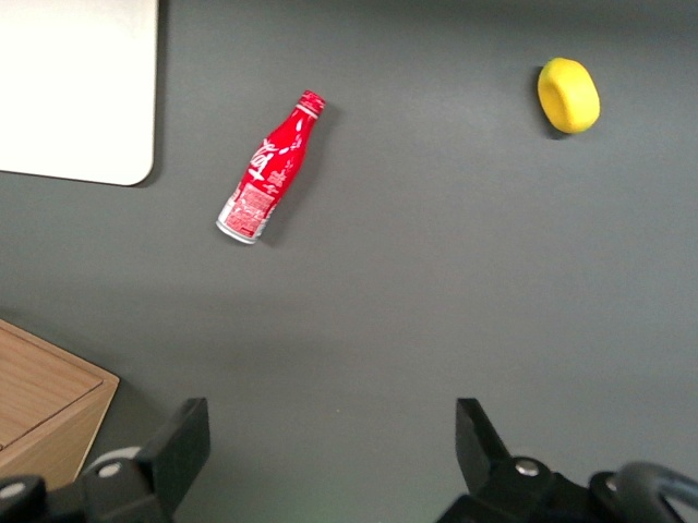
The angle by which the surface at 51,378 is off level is 83 deg.
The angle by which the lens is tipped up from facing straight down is 9 deg.
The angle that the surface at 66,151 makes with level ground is 1 deg.
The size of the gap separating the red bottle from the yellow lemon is 24.2 centimeters.
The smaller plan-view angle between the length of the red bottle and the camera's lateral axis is 57 deg.
